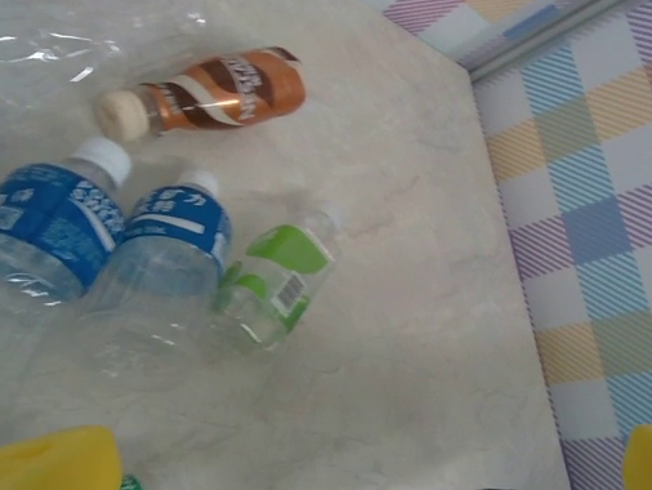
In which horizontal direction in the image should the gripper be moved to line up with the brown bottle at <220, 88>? Left
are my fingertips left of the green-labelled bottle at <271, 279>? No
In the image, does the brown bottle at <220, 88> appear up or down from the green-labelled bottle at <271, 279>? Up
